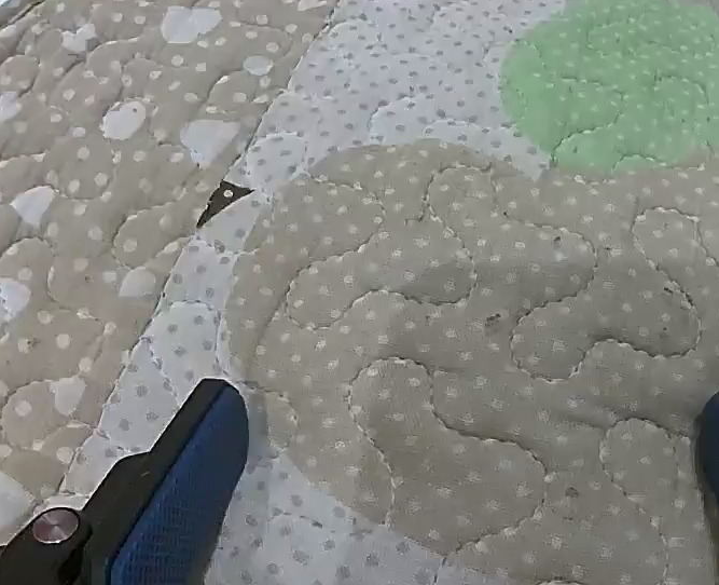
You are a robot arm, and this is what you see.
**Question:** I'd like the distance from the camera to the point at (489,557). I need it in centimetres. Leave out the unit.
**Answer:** 9.8

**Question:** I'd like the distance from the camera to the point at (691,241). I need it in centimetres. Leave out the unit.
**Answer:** 12.5

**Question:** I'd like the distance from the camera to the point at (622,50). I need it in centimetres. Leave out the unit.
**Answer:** 16.0

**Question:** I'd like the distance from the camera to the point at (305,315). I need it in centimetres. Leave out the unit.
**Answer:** 12.7

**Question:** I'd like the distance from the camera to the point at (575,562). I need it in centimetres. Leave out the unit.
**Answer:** 9.5

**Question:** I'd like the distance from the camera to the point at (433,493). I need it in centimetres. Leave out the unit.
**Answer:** 10.5

